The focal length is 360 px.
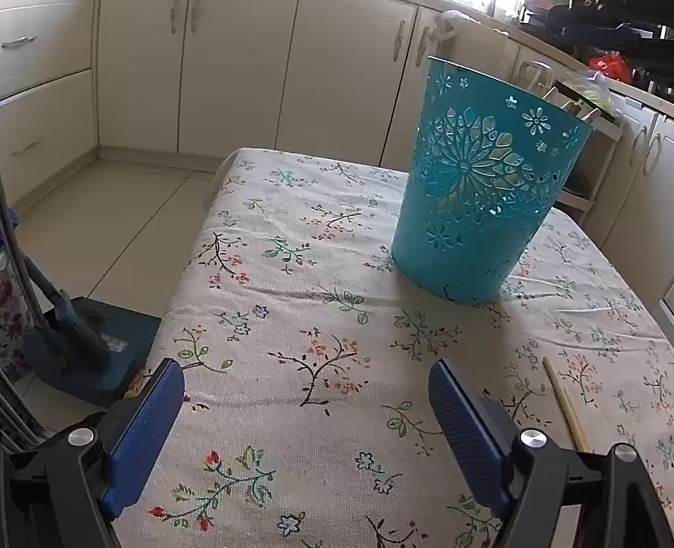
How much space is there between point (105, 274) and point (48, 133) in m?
0.604

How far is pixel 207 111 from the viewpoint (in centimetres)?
113.2

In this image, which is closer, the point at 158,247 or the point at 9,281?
the point at 9,281

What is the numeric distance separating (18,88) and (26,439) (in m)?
0.962

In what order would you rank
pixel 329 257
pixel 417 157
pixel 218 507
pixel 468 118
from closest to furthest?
pixel 218 507, pixel 468 118, pixel 417 157, pixel 329 257

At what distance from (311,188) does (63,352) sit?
502mm

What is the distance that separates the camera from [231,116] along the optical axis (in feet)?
3.771

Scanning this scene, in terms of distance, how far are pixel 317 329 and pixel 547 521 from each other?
0.175m

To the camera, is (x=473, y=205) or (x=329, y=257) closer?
(x=473, y=205)

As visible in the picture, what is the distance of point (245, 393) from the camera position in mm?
165

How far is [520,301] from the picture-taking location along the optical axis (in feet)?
0.948

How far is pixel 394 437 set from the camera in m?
0.165

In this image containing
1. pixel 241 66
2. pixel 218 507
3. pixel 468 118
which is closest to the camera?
pixel 218 507

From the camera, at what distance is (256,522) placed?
11.5cm

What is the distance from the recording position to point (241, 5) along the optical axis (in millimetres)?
899

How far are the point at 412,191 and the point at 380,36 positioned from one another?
0.992m

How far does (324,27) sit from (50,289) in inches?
41.10

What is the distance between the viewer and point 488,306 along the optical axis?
0.274 m

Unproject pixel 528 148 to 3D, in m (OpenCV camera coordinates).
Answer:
(0.115, -0.073, 0.184)

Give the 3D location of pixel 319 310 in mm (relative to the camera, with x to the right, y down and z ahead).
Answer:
(-11, 23, 226)

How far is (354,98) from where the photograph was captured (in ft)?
3.619

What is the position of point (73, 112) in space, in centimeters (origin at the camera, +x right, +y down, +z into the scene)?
(-93.7, -58.5, 95.7)

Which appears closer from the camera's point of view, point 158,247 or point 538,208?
point 538,208
